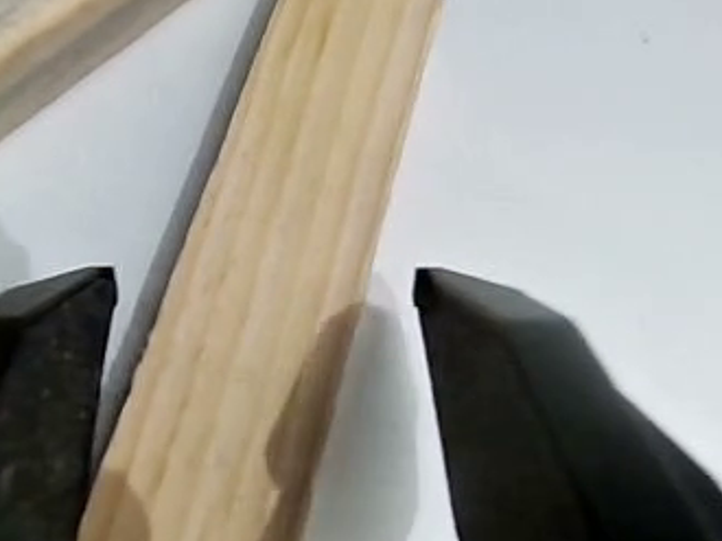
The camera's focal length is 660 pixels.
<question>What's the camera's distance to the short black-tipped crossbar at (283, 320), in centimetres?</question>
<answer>Approximately 10.0 cm</answer>
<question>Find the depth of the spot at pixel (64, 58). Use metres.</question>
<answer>Approximately 0.105 m</answer>
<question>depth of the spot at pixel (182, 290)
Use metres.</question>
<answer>Approximately 0.098 m</answer>
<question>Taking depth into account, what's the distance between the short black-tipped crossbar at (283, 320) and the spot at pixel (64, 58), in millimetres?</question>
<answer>Approximately 57 mm</answer>
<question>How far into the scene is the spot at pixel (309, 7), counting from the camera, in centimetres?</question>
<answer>Approximately 11.7 cm</answer>
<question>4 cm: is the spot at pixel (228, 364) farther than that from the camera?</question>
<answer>Yes</answer>
